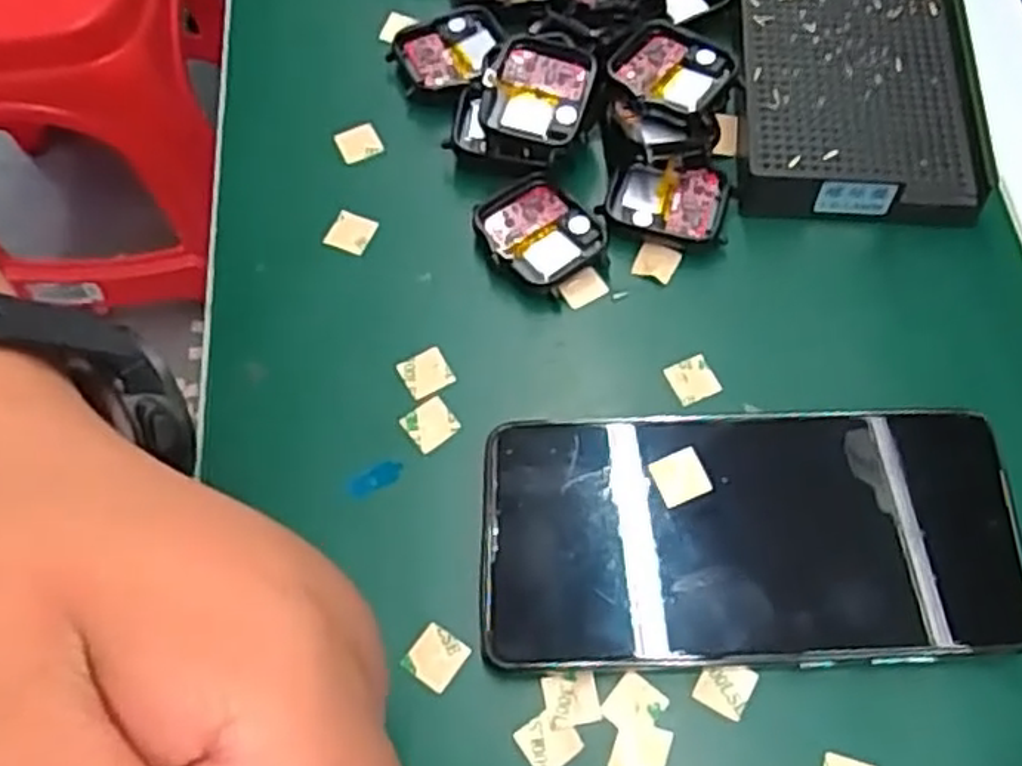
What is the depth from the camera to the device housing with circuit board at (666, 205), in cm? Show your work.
Opposite edges: (603, 205), (727, 205)
Real span across the view ≈ 4.6 cm
Span in pixels = 727 - 603 = 124 px
Focal length ≈ 910 px
Depth = focal length · real span / span in pixels = 910 · 4.6 / 124 = 33.8 cm
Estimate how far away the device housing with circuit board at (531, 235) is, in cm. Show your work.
Opposite edges: (495, 267), (588, 209)
Real span across the view ≈ 4.0 cm
Span in pixels = √((588 - 495)² + (267 - 209)²) = 110 px
Depth = focal length · real span / span in pixels = 910 · 4.0 / 110 = 33.1 cm
